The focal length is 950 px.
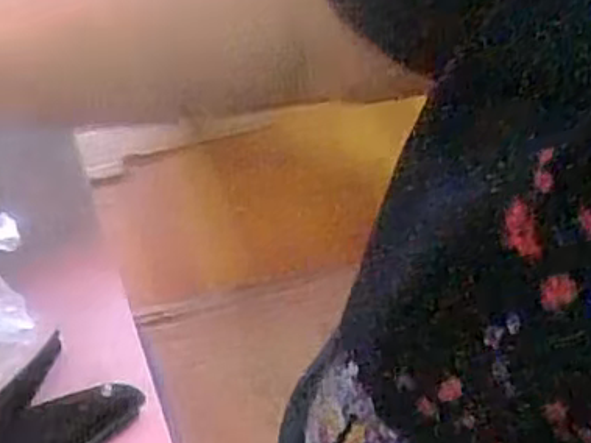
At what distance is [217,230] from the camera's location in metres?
1.486

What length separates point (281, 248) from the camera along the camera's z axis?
1542 mm

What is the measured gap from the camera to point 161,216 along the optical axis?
4.719 feet

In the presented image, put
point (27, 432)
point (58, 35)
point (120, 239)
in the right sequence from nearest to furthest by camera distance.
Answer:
1. point (58, 35)
2. point (27, 432)
3. point (120, 239)

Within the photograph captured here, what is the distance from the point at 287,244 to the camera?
5.065 ft

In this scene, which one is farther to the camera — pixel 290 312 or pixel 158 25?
pixel 290 312

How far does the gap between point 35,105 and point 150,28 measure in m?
0.065

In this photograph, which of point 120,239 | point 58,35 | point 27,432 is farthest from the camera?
point 120,239

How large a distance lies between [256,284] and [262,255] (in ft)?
0.173

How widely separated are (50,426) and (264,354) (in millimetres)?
1011

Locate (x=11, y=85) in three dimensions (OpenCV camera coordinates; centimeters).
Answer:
(-13.0, -6.2, 43.0)

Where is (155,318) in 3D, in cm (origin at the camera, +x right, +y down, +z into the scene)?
(-22.4, 15.6, 150.3)

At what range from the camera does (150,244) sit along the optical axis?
1456 mm

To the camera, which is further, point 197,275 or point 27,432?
point 197,275

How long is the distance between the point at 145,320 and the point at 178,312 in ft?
0.177

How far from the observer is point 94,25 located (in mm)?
428

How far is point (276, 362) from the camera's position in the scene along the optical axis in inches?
61.71

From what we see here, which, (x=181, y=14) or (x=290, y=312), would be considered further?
(x=290, y=312)

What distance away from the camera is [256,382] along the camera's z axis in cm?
155.0

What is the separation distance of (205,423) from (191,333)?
0.482 ft

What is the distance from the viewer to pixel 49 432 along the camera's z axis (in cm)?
55.8

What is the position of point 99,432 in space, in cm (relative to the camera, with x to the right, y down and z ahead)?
(-12.0, 12.9, 57.1)
